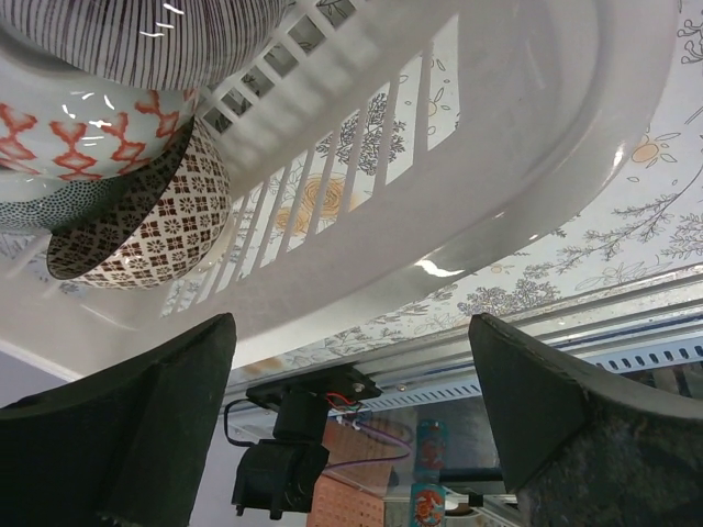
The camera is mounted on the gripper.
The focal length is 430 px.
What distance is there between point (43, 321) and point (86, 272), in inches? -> 3.0 inches
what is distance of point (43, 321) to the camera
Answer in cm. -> 24.3 centimeters
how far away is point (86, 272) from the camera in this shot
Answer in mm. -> 198 millimeters
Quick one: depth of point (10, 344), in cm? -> 23.2 centimeters
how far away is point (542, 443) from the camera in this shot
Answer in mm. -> 95 millimeters
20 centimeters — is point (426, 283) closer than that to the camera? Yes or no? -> yes
